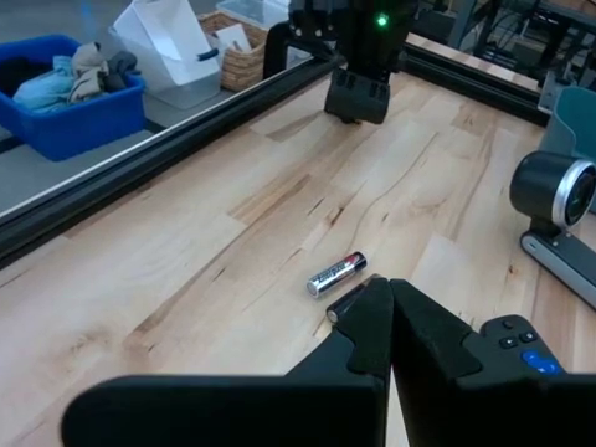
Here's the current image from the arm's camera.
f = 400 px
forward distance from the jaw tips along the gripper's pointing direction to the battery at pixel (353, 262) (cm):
17.5
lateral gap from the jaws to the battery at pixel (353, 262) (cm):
left 1.0
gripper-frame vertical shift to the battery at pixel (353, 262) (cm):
down 7.1
